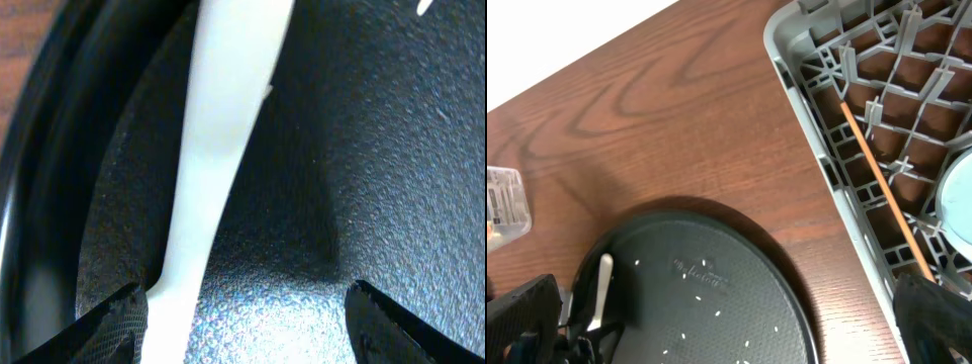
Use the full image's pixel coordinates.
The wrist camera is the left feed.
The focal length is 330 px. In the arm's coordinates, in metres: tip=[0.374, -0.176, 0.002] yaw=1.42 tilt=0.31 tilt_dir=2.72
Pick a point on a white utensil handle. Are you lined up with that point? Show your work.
White utensil handle: at (215, 131)
Spot straight below the gripper: (242, 288)
Error right in the picture ≈ -0.007 m
Error up in the picture ≈ 0.047 m
Picture right, in the arm's axes = (cos(yaw), sin(yaw)) = (cos(1.42), sin(1.42)) = (0.150, 0.989)
Picture up, in the arm's axes = (-sin(yaw), cos(yaw)) = (-0.989, 0.150)
Move = error right × picture right + error up × picture up = -0.007 × (0.150, 0.989) + 0.047 × (-0.989, 0.150) = (-0.048, 0.000) m
New position = tip + move = (0.374, -0.176) + (-0.048, 0.000) = (0.326, -0.176) m
Distance to move = √((-0.048)² + 0.000²) = 0.048 m
Lined up (within 0.02 m)? 0.048 ≥ 0.02, so no
